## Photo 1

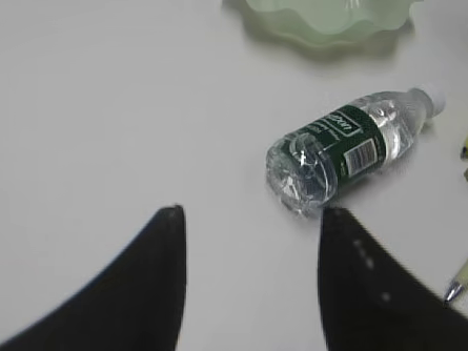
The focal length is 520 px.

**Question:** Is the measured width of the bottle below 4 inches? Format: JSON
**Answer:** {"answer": true}

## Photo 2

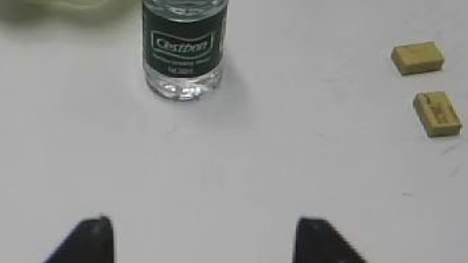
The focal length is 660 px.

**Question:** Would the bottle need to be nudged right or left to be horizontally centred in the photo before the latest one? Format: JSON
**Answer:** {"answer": "left"}

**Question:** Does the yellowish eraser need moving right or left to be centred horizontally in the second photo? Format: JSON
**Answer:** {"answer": "left"}

